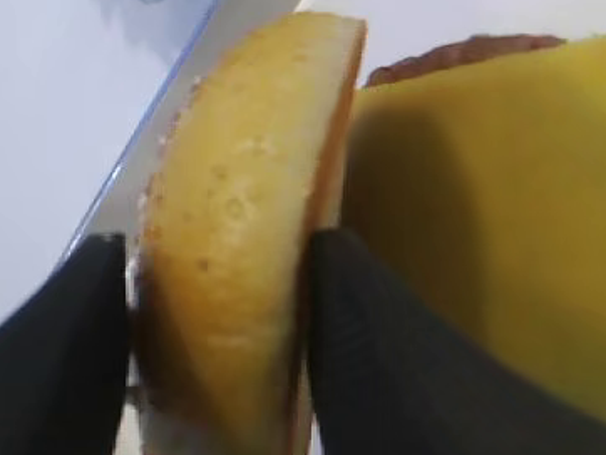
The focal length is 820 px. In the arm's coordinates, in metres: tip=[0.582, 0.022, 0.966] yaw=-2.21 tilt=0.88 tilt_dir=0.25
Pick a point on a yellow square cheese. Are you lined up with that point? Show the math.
Yellow square cheese: at (511, 179)
Where the gripper would land if lowered straight down: (216, 323)
Gap right in the image ≈ 0.019 m
Gap up in the image ≈ 0.023 m
Image right, in the arm's axes = (cos(yaw), sin(yaw)) = (cos(-2.21), sin(-2.21)) = (-0.597, -0.803)
Image up, in the arm's axes = (-sin(yaw), cos(yaw)) = (0.803, -0.597)
Move = gap right * image right + gap up * image up = 0.019 * (-0.597, -0.803) + 0.023 * (0.803, -0.597) = (0.007, -0.029) m
Target = tip + move = (0.582, 0.022) + (0.007, -0.029) = (0.589, -0.007) m
Distance to move = sqrt(0.007^2 + (-0.029)^2) = 0.030 m
Lined up (within 0.02 m)? 0.030 >= 0.02, so no
